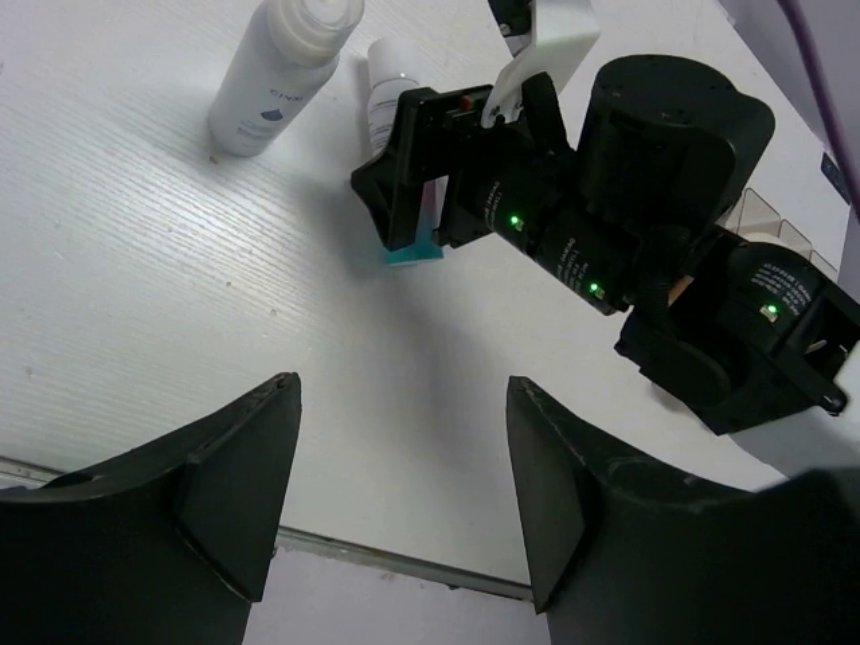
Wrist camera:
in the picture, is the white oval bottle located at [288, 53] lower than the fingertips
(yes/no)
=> no
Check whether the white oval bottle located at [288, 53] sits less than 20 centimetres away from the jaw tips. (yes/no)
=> yes
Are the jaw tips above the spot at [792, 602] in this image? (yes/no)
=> yes
